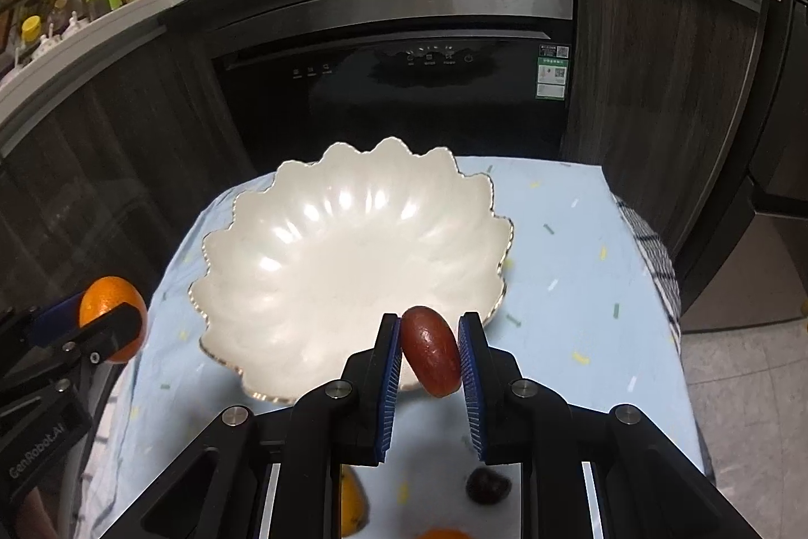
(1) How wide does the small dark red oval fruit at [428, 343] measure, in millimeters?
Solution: around 18 mm
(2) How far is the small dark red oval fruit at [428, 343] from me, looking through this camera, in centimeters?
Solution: around 11.1 cm
